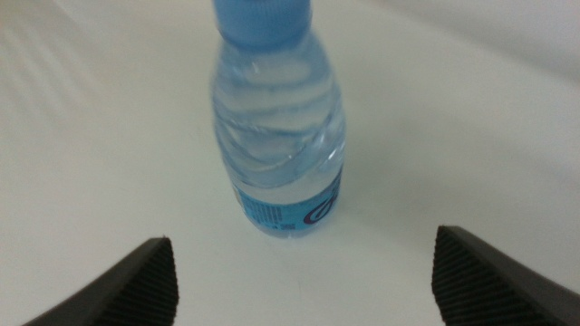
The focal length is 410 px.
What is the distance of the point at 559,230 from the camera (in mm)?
263

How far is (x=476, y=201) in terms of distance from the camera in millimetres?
277

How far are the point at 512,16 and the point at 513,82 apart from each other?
57mm

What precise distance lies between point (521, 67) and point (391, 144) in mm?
140

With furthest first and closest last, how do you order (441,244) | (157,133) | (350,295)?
(157,133), (350,295), (441,244)

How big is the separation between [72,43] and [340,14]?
240mm

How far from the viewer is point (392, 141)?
30.2 cm

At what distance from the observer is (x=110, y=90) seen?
1.097 ft

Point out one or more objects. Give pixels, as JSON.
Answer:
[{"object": "bottle", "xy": [278, 127]}]

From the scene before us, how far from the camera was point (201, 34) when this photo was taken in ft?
1.21

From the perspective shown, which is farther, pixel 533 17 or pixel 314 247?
pixel 533 17

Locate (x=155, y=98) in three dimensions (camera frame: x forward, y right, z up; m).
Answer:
(0.329, -0.103, 0.054)

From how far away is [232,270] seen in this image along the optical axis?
25.6 centimetres

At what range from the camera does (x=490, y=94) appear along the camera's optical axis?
0.32 meters

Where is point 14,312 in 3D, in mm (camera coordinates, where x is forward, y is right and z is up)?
(247, -162, -89)

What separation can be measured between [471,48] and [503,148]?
0.10 metres

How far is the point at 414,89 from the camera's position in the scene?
0.33m
